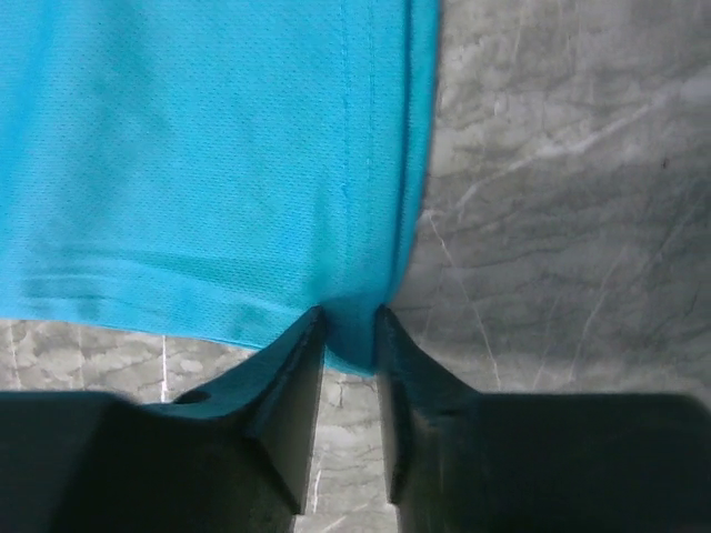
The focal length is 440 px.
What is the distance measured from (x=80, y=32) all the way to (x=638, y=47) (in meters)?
0.151

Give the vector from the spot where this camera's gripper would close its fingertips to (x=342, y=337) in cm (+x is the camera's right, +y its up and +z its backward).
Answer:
(-0.2, -0.7, -0.3)

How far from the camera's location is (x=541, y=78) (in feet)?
0.361

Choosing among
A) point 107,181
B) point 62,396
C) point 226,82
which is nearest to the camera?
point 62,396

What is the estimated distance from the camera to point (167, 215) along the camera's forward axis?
0.148m

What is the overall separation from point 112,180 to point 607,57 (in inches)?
5.98

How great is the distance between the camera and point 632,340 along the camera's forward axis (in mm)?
136

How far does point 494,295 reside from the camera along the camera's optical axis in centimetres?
13.9

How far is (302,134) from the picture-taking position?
127 millimetres

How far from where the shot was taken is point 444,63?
0.371ft

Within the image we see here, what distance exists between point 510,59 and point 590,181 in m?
0.039

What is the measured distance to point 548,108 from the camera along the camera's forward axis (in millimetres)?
113

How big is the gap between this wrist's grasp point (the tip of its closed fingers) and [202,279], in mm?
54

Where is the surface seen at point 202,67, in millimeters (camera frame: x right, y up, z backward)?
(-46, 57, -124)

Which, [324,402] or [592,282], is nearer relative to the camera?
[592,282]

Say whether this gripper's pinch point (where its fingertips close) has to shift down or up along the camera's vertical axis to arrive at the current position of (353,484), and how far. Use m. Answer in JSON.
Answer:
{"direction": "down", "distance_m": 0.079}

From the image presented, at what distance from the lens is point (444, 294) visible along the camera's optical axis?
5.59 inches

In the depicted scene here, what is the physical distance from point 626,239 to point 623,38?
5.2 cm

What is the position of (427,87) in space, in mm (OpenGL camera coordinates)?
(17, 47, -116)

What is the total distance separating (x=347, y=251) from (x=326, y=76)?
0.169 ft

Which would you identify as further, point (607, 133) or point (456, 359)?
point (456, 359)

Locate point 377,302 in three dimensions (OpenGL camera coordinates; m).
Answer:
(0.004, -0.013, -0.145)

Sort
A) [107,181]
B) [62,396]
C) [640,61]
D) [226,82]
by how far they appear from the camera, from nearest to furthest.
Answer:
[62,396] < [640,61] < [226,82] < [107,181]

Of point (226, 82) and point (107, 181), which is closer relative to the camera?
point (226, 82)

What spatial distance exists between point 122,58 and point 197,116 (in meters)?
0.027

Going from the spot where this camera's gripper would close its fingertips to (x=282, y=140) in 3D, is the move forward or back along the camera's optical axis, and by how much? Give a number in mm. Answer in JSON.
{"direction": "back", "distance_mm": 20}

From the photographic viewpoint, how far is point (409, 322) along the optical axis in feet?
0.490
